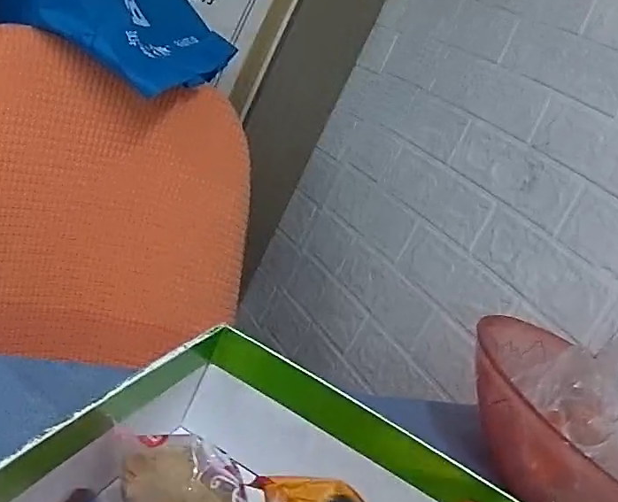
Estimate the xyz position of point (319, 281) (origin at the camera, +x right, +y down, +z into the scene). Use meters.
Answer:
(0.015, 0.046, 0.990)

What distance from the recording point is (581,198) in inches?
26.31

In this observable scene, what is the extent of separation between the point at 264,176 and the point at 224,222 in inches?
16.52

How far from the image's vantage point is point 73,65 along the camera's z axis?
0.55 m

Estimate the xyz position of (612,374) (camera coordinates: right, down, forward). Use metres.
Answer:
(0.216, 0.079, 0.424)

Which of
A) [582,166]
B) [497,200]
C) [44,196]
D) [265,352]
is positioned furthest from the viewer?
[497,200]

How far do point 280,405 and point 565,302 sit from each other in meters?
0.44

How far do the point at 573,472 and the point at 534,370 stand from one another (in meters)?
0.12

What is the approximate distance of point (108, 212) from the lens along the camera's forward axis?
586 mm

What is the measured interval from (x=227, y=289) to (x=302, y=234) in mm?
394

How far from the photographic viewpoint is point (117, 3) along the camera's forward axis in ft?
1.82

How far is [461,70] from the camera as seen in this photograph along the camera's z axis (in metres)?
0.84

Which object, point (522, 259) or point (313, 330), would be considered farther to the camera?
point (313, 330)

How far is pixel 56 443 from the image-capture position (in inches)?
8.07

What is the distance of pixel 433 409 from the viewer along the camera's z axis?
20.37 inches

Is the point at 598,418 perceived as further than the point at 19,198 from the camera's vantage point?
No

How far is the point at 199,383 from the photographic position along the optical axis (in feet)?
1.10
